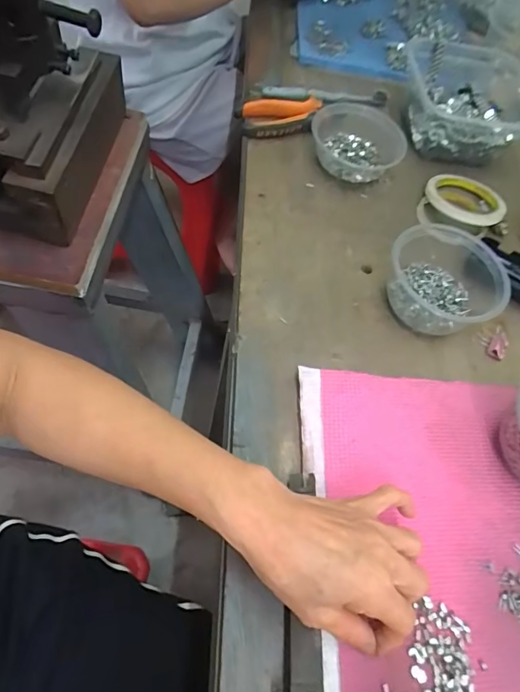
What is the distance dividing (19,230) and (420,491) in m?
0.47

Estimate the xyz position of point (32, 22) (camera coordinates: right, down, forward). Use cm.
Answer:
(-20.1, -28.6, 39.4)

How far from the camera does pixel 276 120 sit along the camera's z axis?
0.57m

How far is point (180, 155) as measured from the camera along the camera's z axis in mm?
891

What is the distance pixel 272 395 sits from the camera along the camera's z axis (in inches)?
15.78

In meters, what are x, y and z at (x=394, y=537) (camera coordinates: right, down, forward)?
(0.090, 0.129, 0.299)

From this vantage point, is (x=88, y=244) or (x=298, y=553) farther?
(x=88, y=244)

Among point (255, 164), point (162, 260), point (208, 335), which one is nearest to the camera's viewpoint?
point (255, 164)

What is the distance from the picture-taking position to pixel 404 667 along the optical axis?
307mm

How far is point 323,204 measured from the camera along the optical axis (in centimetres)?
52.9

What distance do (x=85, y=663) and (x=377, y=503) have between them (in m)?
0.36

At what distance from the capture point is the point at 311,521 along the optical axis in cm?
27.9

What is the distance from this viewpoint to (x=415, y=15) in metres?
0.77

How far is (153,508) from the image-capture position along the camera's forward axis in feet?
3.19

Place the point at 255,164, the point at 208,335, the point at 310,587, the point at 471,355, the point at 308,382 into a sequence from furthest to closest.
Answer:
1. the point at 208,335
2. the point at 255,164
3. the point at 471,355
4. the point at 308,382
5. the point at 310,587

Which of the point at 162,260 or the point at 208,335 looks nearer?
the point at 162,260

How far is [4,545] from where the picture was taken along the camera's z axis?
444 millimetres

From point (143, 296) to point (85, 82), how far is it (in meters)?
0.60

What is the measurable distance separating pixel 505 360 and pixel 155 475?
374 mm

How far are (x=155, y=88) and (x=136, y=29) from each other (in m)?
0.09

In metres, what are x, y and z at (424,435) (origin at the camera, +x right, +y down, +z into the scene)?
(0.145, 0.079, 0.394)

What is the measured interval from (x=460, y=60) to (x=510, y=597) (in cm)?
67.3
